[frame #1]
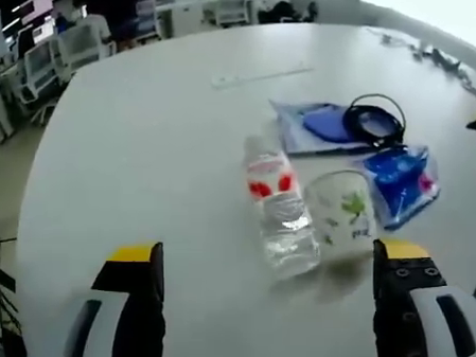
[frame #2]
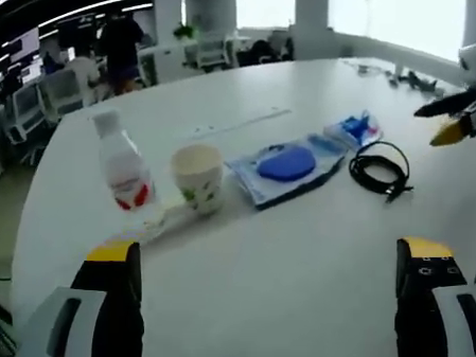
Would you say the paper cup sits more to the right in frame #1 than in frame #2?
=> yes
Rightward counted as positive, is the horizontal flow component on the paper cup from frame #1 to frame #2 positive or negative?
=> negative
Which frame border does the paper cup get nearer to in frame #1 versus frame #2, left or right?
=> right
